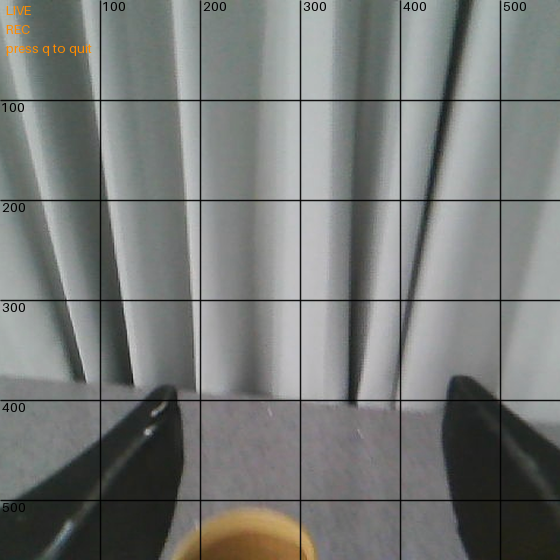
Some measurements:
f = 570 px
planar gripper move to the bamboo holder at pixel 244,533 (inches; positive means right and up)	(-2, -8)
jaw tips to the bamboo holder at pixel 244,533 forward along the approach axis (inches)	7
